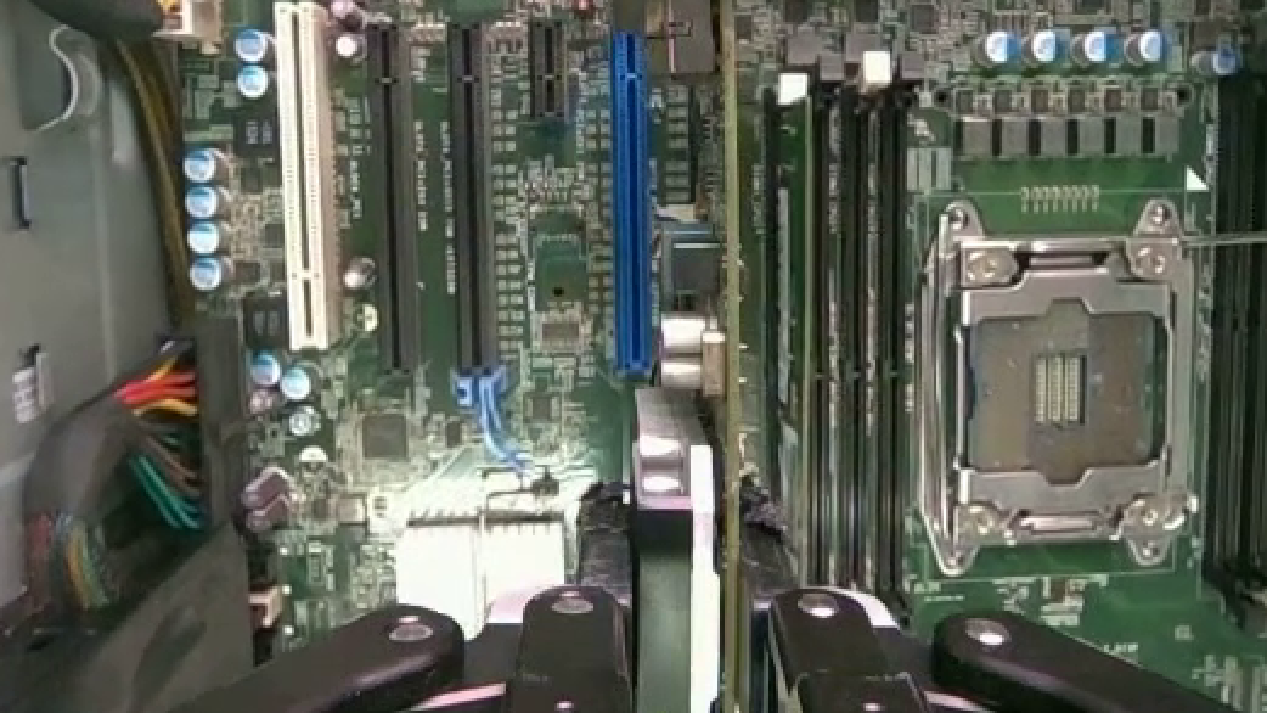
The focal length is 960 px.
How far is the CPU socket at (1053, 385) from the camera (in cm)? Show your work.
True size ~ 8.5 cm
Edge pixels: (1052, 236), (1056, 542)
Apparent size = sqrt((1056 - 1052)**2 + (542 - 236)**2) = 306 px
Distance from the camera = focal length * true size / apparent size = 960 * 8.5 / 306 = 26.7 cm
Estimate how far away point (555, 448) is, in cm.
25.7
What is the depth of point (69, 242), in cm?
20.7
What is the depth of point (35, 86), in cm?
19.5
